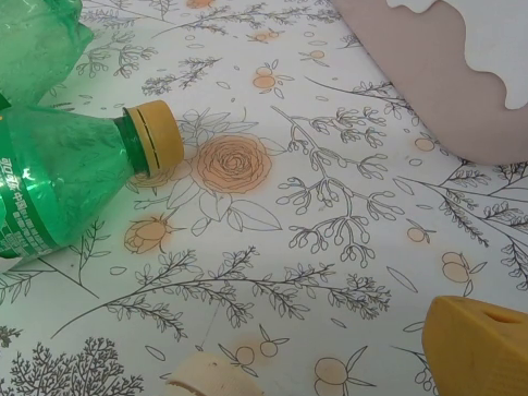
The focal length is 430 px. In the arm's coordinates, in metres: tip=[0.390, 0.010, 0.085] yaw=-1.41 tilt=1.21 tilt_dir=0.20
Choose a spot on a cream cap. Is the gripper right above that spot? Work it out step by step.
Cream cap: pixel (210, 391)
Spot straight below the gripper: (220, 376)
Error right in the picture ~ -0.003 m
Error up in the picture ~ -0.004 m
Picture right, in the arm's axes = (cos(yaw), sin(yaw)) = (cos(-1.41), sin(-1.41)) = (0.160, -0.987)
Picture up, in the arm's axes = (-sin(yaw), cos(yaw)) = (0.987, 0.160)
Move = error right * picture right + error up * picture up = -0.003 * (0.160, -0.987) + (-0.004) * (0.987, 0.160) = (-0.004, 0.002) m
Goal = tip + move = (0.390, 0.010) + (-0.004, 0.002) = (0.386, 0.012) m
Distance to move = sqrt((-0.004)**2 + 0.002**2) = 0.004 m
Lined up (within 0.02 m)? 0.004 < 0.02, so yes
